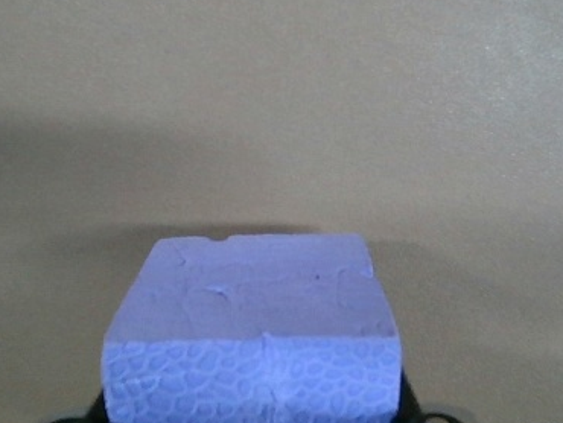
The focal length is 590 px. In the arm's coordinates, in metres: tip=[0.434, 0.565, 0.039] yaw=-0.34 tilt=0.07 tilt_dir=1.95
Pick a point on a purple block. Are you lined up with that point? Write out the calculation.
Purple block: pixel (253, 355)
Where the gripper would land: (263, 367)
Error right in the image ~ 0.004 m
Error up in the image ~ 0.025 m
Image right, in the arm's axes = (cos(yaw), sin(yaw)) = (cos(-0.34), sin(-0.34)) = (0.943, -0.333)
Image up, in the arm's axes = (-sin(yaw), cos(yaw)) = (0.333, 0.943)
Move = error right * image right + error up * image up = 0.004 * (0.943, -0.333) + 0.025 * (0.333, 0.943) = (0.012, 0.022) m
Target = tip + move = (0.434, 0.565) + (0.012, 0.022) = (0.446, 0.587) m
Length of the move = sqrt(0.012**2 + 0.022**2) = 0.025 m
Lined up (within 0.02 m)? 0.025 >= 0.02, so no
